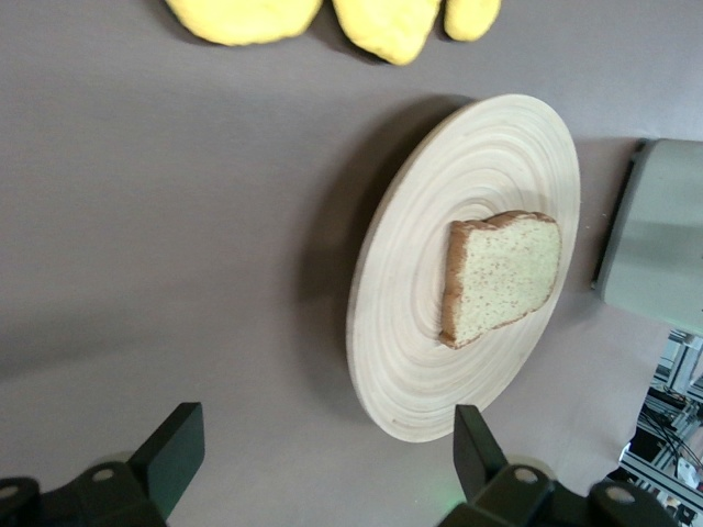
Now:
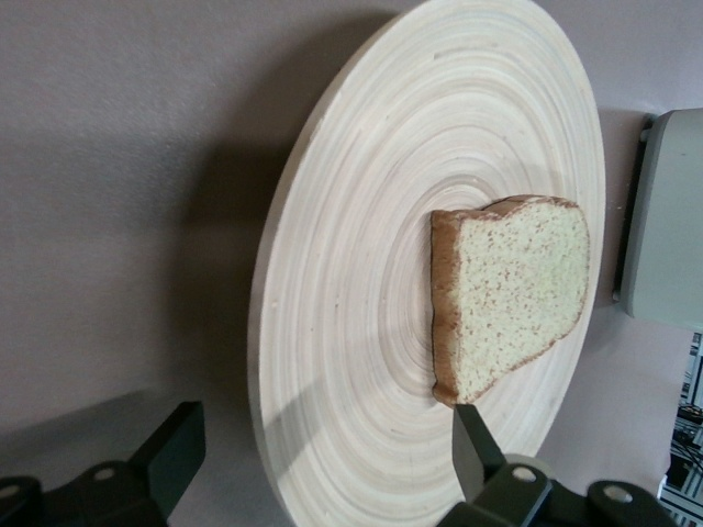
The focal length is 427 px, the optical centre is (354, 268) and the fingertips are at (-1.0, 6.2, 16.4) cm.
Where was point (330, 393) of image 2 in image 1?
[380, 327]
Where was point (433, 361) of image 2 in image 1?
[441, 317]
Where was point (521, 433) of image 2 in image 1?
[496, 373]
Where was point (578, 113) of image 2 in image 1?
[562, 157]
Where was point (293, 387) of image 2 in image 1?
[365, 320]
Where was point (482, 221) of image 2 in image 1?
[484, 230]
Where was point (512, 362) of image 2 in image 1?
[494, 324]
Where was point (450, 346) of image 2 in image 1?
[454, 308]
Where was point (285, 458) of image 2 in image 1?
[358, 355]
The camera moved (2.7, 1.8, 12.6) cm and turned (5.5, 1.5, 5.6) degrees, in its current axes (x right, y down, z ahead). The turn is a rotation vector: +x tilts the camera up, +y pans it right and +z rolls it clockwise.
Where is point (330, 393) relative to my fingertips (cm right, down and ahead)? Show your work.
Same point in image 1: (380, 327)
Lens distortion: small
Corrected for the turn = (380, 327) rotated by (-5.5, -1.5, -5.6) degrees = (377, 367)
Parallax in x = 377 − 330 = 47 px
Pixels from centre = 377 − 354 = 23 px
Depth = (focal length × move right − pixels from centre × move ahead) / parallax = (427 × 2.7 − 23 × 12.6) / 47 = (1152.9 − 289.8) / 47 = 863.1 / 47 = 18.4 cm
Right of the camera = (x − centre x) × depth / focal length = (330 − 354) × 18.4 / 427 = -1.0 cm
Down from the camera = (y − centre y) × depth / focal length = (393 − 268) × 18.4 / 427 = 5.4 cm
Offset = (right, down, depth) − fingertips = (-1.0, 5.4, 18.4) − (-1.0, 6.2, 16.4) = (0.0, -0.8, 2.0) cm
If I closed now, would that point be between the fingertips? no
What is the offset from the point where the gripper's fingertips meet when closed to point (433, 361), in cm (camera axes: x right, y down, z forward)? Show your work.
Same point in image 1: (441, 317)
Lens distortion: small
Corrected for the turn = (441, 317) rotated by (-5.5, -1.5, -5.6) degrees = (437, 350)
Parallax in y = 350 − 361 = -11 px
Pixels from centre = 350 − 268 = 82 px
Depth = (focal length × move down − pixels from centre × move ahead) / parallax = (427 × 1.8 − 82 × 12.6) / (-11) = (768.6 − 1033.2) / (-11) = -264.6 / (-11) = 24.1 cm
Right of the camera = (x − centre x) × depth / focal length = (433 − 354) × 24.1 / 427 = 4.5 cm
Down from the camera = (y − centre y) × depth / focal length = (361 − 268) × 24.1 / 427 = 5.2 cm
Offset = (right, down, depth) − fingertips = (4.5, 5.2, 24.1) − (-1.0, 6.2, 16.4) = (5.5, -1.0, 7.7) cm
If I closed now, would that point be between the fingertips? no
